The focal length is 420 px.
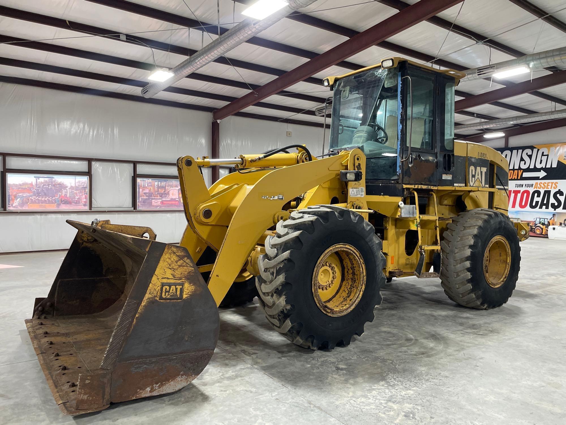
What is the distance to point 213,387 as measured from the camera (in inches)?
124

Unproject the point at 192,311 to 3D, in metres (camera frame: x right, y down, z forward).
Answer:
(-0.64, 0.70, 2.95)

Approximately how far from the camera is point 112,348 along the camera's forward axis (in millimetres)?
2658

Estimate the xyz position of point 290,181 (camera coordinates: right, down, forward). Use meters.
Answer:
(0.08, -0.31, 4.24)

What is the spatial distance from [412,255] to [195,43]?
7.17 metres

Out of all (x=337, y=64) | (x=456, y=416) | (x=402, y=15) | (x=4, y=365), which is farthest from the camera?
(x=337, y=64)

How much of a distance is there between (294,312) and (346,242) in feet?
2.83

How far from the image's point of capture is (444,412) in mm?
2793

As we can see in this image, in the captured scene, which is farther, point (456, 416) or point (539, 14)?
point (539, 14)

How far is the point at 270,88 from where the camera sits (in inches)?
473

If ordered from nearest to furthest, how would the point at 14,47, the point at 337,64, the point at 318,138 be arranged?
the point at 14,47 < the point at 337,64 < the point at 318,138

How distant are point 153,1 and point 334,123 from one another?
14.9 ft

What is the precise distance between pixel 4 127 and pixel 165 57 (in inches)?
185

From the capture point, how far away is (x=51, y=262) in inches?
379

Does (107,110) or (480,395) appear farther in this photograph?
(107,110)

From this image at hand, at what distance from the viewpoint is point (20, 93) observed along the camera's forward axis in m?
11.2

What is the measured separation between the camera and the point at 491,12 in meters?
8.36

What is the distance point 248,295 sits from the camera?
5.61 meters

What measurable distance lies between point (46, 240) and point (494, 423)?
39.3 feet

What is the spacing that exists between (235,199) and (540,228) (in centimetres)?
1805

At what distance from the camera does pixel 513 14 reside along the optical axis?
8430 millimetres

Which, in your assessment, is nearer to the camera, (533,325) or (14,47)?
(533,325)

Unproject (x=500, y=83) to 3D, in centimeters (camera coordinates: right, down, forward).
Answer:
(689, -407, 1322)
